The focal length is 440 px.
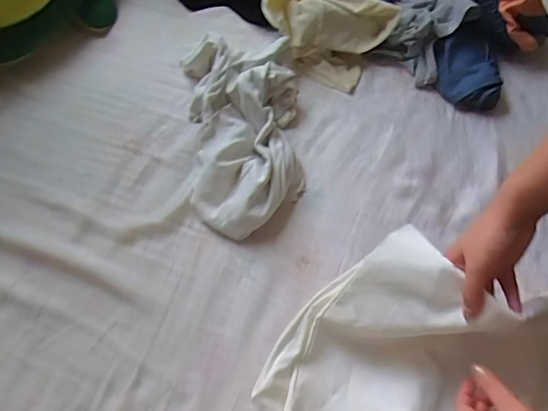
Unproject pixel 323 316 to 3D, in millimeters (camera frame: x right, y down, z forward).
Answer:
(59, 131, 518)

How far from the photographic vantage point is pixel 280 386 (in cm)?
49.8

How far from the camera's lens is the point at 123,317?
55.4 centimetres

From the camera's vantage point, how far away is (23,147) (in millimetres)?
670

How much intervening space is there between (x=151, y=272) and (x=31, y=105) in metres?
0.36

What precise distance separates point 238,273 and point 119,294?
0.511ft

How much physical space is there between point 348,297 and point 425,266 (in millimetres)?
96

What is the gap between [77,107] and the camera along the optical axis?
2.263ft

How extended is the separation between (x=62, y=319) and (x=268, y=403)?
282mm

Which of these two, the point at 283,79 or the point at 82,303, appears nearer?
the point at 82,303

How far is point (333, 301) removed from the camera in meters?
0.51

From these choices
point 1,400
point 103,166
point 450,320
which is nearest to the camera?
point 450,320

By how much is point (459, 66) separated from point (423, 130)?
110 millimetres

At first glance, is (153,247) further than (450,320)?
Yes

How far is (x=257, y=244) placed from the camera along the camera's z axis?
23.41 inches

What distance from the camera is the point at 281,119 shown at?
0.68 metres

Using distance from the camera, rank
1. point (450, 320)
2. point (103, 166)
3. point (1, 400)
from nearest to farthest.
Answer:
point (450, 320), point (1, 400), point (103, 166)

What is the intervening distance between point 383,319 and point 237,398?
0.637 feet

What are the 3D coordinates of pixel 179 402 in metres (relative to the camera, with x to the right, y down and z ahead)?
(-0.112, 0.232, 0.515)

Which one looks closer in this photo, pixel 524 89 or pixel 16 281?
pixel 16 281

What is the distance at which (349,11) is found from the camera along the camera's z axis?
2.181 feet

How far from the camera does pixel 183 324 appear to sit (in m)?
0.55

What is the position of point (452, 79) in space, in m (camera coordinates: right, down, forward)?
(0.270, -0.191, 0.662)
